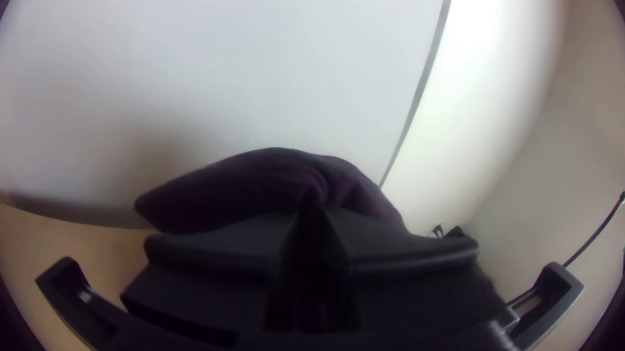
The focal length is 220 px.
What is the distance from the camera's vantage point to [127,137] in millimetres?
310

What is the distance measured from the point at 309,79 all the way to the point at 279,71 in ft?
0.171

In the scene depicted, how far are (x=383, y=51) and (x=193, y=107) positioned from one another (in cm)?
33.5

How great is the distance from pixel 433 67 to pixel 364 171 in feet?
0.955

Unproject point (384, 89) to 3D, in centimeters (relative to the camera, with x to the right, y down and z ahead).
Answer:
(13.6, -11.4, 40.2)

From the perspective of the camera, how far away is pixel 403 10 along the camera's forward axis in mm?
307

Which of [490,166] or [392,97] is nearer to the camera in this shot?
[392,97]

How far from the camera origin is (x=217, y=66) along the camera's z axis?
0.298 metres

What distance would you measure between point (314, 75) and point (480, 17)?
0.416m

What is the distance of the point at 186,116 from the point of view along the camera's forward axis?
33.0 centimetres

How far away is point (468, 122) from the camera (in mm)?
531

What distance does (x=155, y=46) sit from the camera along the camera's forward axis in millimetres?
244

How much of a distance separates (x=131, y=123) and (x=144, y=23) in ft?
0.592

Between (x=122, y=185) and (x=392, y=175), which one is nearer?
(x=122, y=185)

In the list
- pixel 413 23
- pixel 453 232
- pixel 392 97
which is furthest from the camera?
pixel 453 232

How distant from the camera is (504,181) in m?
0.893

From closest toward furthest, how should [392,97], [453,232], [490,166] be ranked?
[392,97] < [490,166] < [453,232]

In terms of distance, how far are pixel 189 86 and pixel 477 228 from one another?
1.565m

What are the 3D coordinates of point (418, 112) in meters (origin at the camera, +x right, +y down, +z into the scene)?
(0.236, -0.083, 0.460)

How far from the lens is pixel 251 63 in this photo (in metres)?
0.311

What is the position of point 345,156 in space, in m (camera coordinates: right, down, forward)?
(0.070, 0.017, 0.484)

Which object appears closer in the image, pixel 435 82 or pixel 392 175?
pixel 435 82

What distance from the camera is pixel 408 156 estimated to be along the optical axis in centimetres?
54.4
